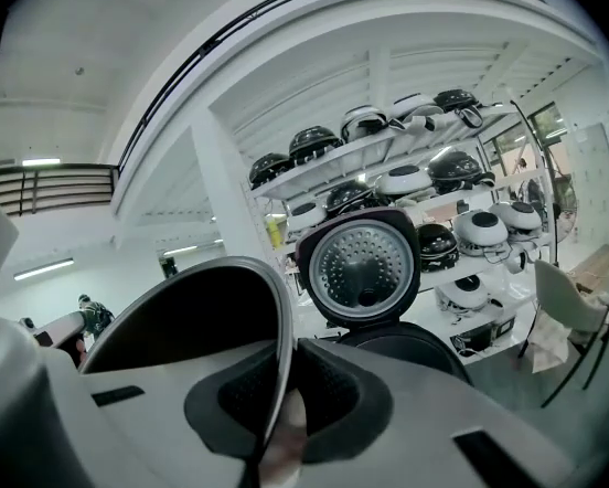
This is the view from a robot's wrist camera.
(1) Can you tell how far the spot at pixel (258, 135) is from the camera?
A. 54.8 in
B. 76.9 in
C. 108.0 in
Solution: B.
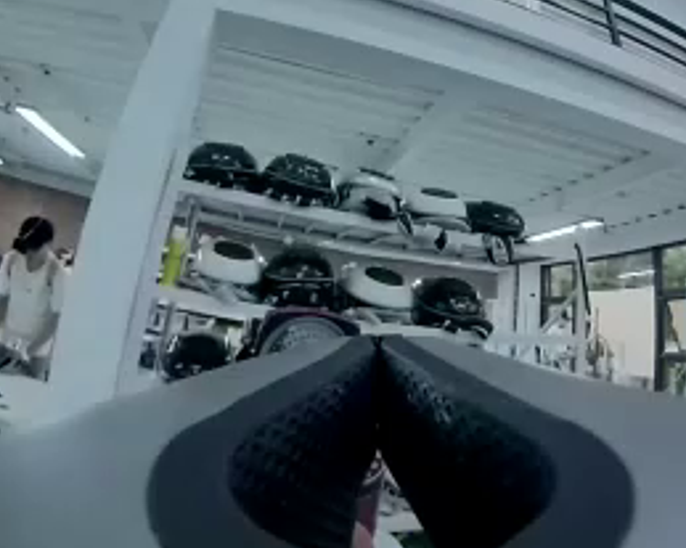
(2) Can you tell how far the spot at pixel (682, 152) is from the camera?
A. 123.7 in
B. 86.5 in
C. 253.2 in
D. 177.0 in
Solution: B.
